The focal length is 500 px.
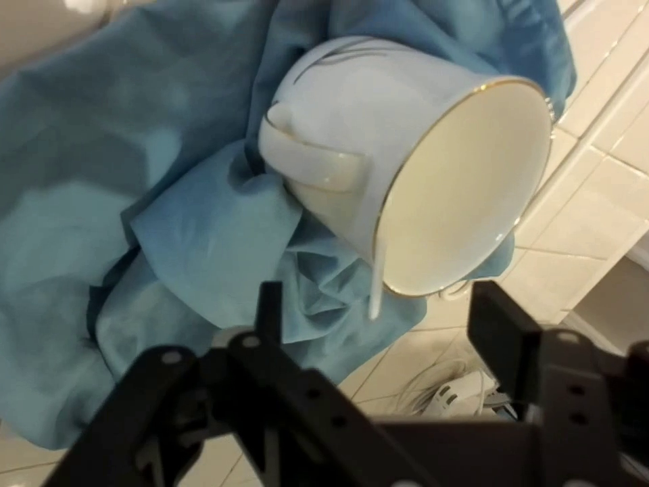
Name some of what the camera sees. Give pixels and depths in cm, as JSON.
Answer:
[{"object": "cup", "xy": [368, 95], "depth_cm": 17.7}]

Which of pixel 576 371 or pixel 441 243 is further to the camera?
pixel 441 243

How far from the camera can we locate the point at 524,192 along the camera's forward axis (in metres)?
0.21

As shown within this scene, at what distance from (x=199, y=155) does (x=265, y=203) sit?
0.135ft

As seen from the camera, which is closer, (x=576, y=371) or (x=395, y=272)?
(x=576, y=371)

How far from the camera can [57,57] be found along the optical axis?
0.544 ft

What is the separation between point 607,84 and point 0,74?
15.73 inches

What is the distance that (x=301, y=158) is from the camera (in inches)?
5.99

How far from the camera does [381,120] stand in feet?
0.55

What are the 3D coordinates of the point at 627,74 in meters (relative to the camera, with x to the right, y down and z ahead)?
(0.228, -0.128, 0.395)

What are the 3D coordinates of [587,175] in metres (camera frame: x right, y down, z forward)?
(0.239, -0.062, 0.471)

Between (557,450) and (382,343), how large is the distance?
1.042 feet

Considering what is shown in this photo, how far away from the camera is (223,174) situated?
0.21m

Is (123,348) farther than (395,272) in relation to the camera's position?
Yes

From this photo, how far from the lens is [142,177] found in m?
0.21

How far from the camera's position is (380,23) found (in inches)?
8.10

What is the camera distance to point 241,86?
0.716 ft
